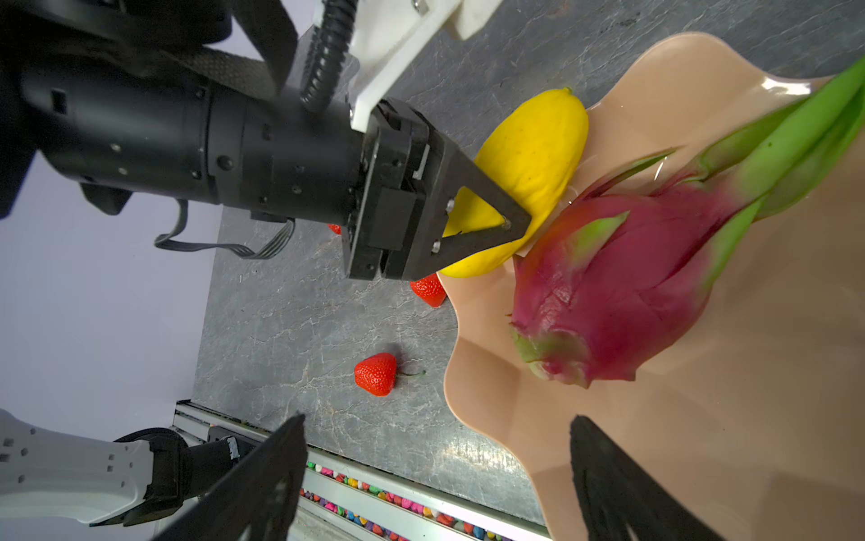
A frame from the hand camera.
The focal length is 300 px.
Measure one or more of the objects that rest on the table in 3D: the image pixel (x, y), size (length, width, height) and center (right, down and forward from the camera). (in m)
1. red strawberry: [377, 374], [0.051, 0.034, 0.037], [-0.043, 0.093, 0.302] m

